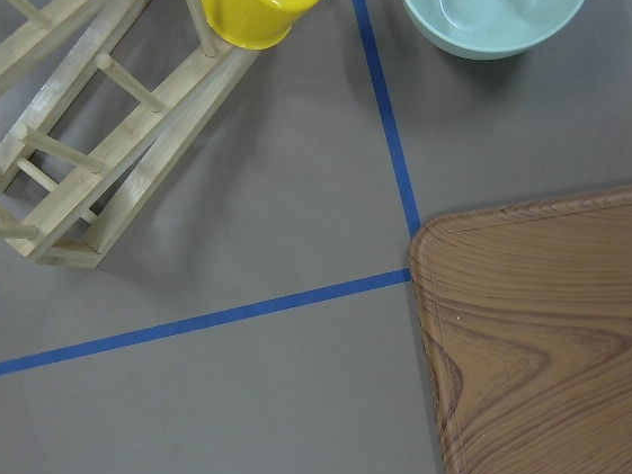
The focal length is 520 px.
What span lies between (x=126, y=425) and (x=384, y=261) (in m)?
0.240

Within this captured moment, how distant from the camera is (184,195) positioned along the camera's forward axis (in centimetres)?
42.2

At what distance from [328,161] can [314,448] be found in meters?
0.222

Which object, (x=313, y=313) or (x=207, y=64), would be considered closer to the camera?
(x=207, y=64)

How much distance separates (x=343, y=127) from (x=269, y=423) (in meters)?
0.238

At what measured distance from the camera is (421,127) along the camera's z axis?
0.413 meters

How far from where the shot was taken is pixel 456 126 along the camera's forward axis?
0.411 metres

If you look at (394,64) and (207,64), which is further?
(394,64)

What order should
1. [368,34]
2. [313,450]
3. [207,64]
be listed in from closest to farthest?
[207,64], [313,450], [368,34]

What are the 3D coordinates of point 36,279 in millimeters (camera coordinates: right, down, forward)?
(-227, 35, 425)

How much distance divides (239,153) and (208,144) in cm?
2.6

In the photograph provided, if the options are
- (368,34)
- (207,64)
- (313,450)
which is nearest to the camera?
(207,64)

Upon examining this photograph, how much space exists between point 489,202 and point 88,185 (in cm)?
28.7

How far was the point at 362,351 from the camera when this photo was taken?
400 millimetres

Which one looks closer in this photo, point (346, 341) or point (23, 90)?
point (346, 341)

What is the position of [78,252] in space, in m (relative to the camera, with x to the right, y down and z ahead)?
(-0.171, 0.011, 0.377)

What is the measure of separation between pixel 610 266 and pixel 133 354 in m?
0.368

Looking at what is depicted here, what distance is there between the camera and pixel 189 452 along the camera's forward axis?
0.403 metres

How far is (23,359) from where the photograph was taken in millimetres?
420

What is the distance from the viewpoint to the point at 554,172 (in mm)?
401

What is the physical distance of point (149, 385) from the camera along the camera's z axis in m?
0.410

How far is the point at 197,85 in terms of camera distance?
370 millimetres

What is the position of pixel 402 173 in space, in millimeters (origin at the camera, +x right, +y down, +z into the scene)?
(68, -49, 411)
